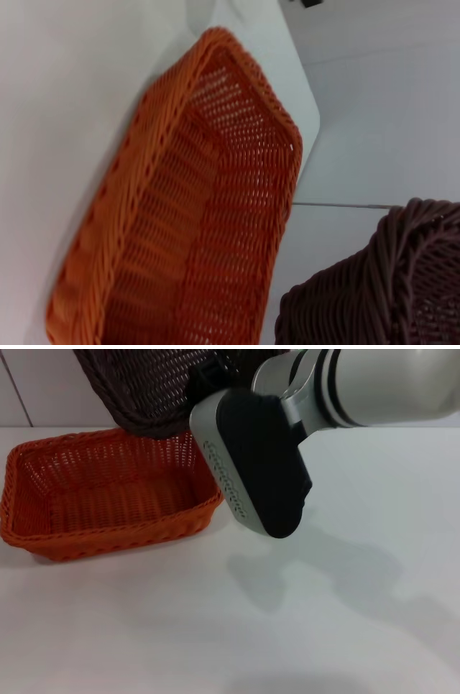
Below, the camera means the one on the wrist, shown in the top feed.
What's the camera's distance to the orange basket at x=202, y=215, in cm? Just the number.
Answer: 45.4
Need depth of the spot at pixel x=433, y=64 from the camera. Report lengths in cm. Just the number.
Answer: 66.0
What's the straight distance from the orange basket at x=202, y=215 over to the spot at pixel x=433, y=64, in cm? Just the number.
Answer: 44.3
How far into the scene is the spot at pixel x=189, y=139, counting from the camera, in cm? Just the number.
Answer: 43.5
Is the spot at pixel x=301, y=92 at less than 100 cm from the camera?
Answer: yep
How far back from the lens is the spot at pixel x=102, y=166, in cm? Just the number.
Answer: 36.1
